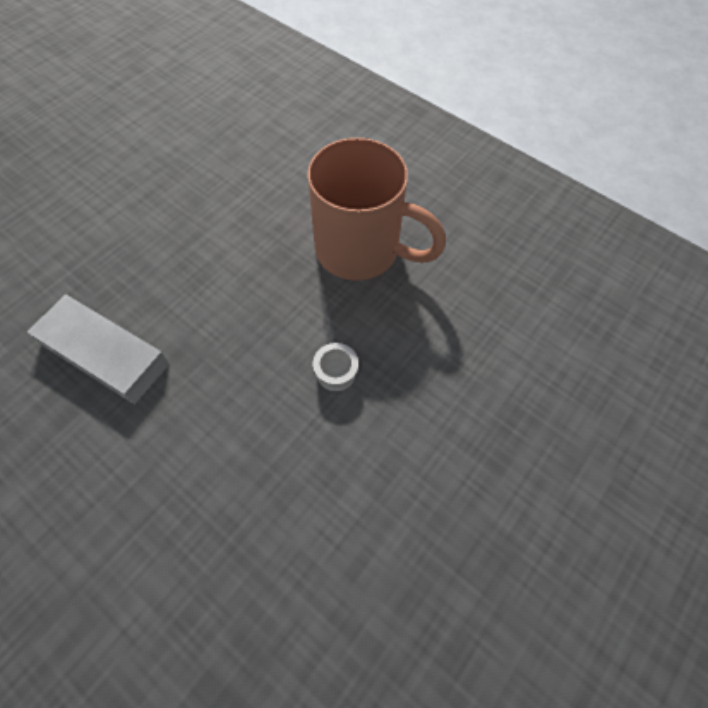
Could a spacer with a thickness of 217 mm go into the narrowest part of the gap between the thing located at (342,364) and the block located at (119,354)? nope
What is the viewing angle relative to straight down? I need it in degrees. 27 degrees
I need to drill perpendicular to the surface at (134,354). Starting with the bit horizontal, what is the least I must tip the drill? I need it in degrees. 90 degrees
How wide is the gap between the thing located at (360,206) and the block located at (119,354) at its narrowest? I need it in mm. 146 mm
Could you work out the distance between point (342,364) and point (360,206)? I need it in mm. 151 mm
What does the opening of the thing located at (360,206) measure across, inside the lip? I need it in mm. 70 mm
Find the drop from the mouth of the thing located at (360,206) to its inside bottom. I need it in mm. 76 mm
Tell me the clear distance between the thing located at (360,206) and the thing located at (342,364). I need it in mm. 70 mm
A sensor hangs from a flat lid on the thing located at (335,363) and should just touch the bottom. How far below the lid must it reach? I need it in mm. 14 mm
